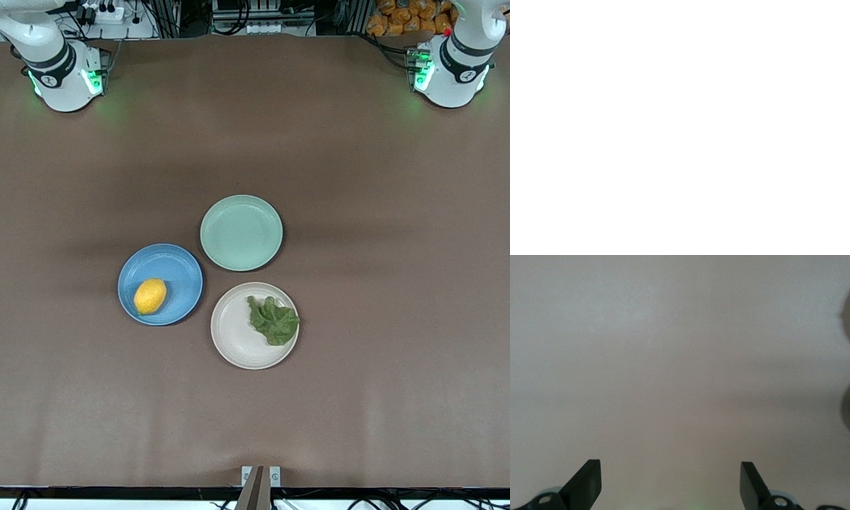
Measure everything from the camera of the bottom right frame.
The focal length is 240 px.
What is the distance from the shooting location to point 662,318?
22.75 inches

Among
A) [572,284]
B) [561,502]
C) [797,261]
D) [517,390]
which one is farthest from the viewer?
[517,390]

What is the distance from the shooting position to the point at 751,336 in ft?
1.88

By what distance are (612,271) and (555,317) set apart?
184mm

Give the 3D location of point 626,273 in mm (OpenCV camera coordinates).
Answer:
(-125, -258, 561)

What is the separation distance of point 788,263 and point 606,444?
0.65 m

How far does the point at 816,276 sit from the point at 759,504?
1.925 ft

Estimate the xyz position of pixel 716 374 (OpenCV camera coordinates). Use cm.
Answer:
(9.3, -2.1, 59.8)

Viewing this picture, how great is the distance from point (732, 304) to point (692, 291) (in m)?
0.10

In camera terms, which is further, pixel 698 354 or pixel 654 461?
pixel 654 461

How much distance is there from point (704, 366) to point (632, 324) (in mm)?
205

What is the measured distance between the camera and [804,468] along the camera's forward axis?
636mm

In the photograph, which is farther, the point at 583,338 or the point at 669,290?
the point at 583,338

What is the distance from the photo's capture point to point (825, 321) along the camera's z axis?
0.55 m

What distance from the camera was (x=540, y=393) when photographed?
64.3 cm

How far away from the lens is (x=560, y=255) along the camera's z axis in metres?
0.56

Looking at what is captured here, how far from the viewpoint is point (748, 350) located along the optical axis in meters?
0.58

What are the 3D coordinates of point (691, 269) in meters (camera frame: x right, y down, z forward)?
(0.029, -0.262, 0.548)

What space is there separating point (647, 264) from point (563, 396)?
40.1 centimetres

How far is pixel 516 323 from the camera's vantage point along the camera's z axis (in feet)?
1.99

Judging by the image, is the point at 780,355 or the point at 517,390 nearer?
the point at 780,355

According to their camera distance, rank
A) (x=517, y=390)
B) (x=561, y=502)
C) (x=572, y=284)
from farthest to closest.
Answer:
(x=517, y=390) > (x=572, y=284) > (x=561, y=502)

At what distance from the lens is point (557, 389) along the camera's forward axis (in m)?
0.64
